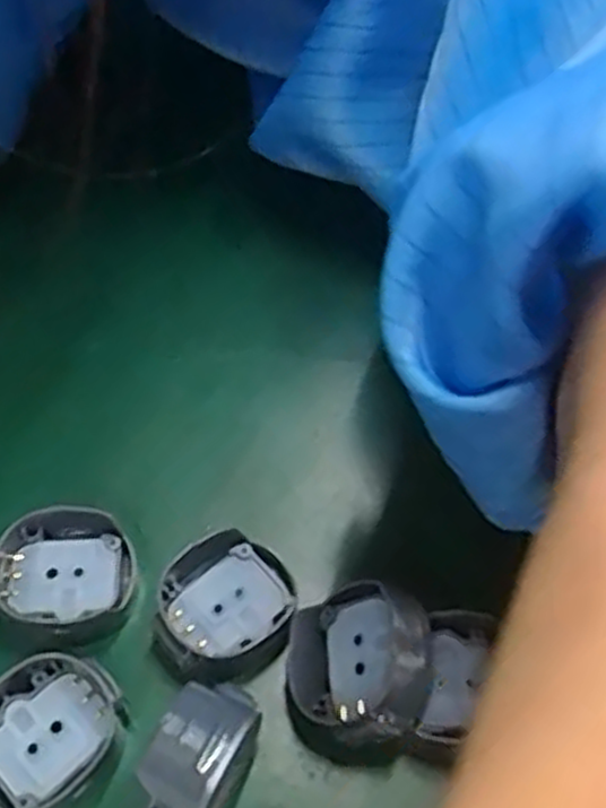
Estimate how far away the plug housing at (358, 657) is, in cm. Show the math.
Endpoints: (359, 582), (359, 752)
Real span ~ 3.3 cm
Span in pixels = 752 - 582 = 170 px
Focal length ~ 860 px
Depth = focal length * real span / span in pixels = 860 * 3.3 / 170 = 16.7 cm
